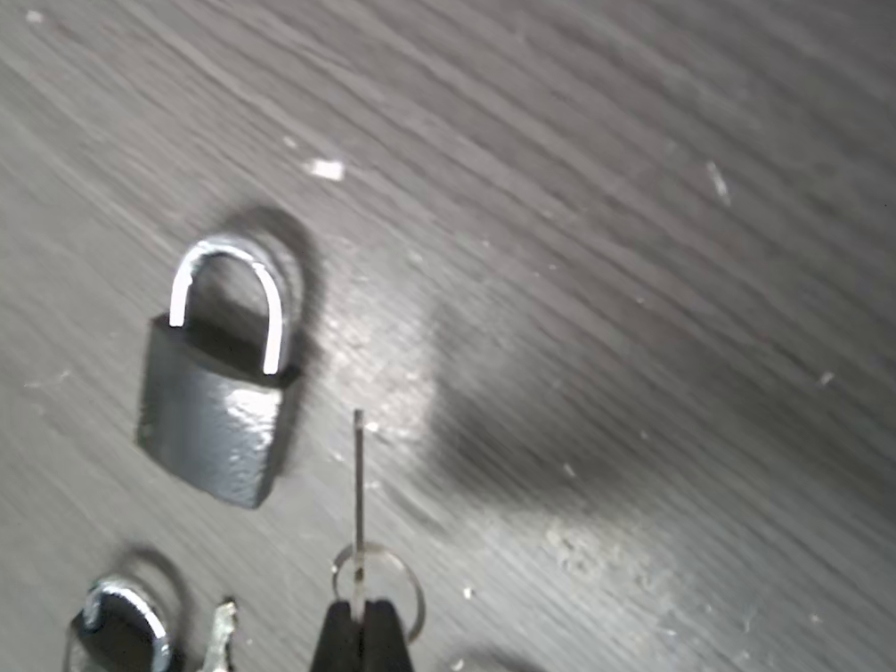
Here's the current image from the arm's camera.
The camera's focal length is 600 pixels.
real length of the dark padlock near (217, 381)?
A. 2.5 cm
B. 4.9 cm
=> B
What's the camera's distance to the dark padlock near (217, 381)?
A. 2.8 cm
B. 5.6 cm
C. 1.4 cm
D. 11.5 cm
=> D
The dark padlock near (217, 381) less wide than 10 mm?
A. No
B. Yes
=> A
